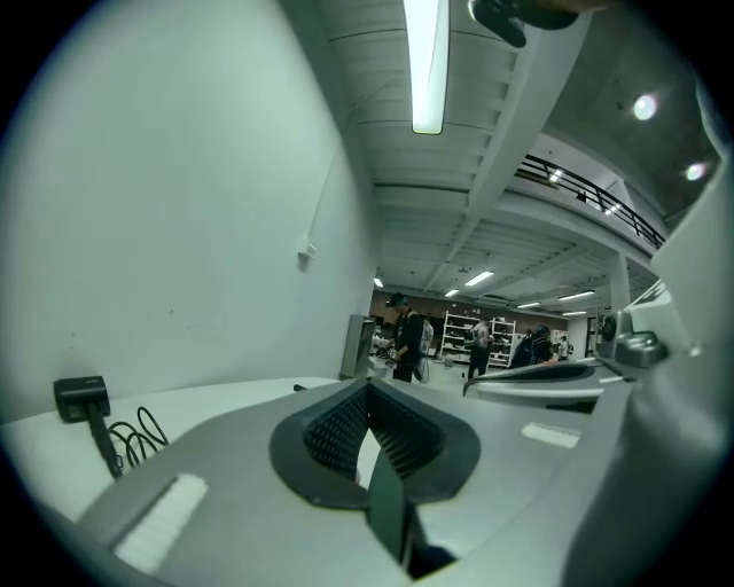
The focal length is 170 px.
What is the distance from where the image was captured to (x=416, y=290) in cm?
413.1

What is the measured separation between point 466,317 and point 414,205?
314.4 centimetres

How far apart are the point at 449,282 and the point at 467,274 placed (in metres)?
0.447

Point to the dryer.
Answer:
(82, 397)

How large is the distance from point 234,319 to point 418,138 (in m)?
1.831

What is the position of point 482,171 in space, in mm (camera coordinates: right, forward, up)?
(1073, 1210, 1116)

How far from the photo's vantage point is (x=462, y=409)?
0.199 ft

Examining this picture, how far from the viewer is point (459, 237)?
93.01 inches

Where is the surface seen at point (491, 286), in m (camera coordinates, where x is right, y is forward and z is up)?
(2.898, 3.453, 0.154)

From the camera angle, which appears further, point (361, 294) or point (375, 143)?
point (361, 294)

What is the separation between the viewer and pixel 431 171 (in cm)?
151.3

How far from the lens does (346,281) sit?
4.921 feet

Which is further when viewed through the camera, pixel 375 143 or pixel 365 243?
pixel 365 243

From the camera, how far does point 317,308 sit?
3.441 feet

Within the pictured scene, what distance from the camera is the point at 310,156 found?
28.06 inches

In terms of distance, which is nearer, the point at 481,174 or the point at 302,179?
the point at 302,179

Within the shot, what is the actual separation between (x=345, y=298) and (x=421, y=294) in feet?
9.805

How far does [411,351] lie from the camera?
198.1cm
